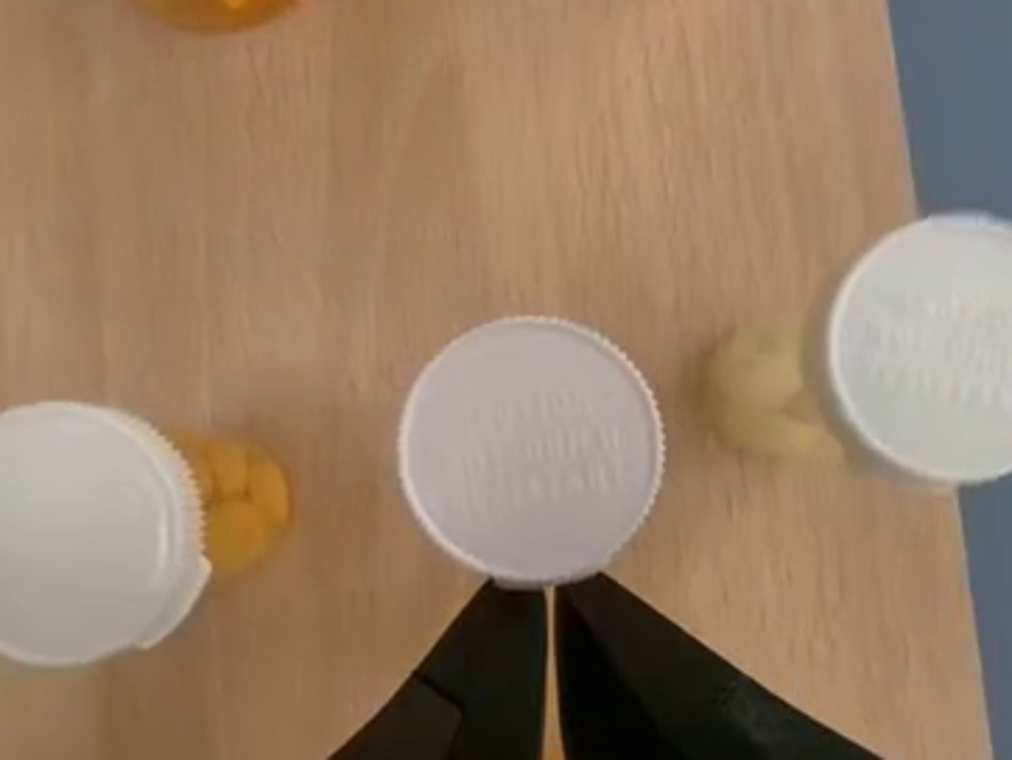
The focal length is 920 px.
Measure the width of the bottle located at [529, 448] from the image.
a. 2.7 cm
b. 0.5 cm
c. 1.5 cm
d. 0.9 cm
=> a.
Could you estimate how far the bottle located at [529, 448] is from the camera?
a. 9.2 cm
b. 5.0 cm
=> a.
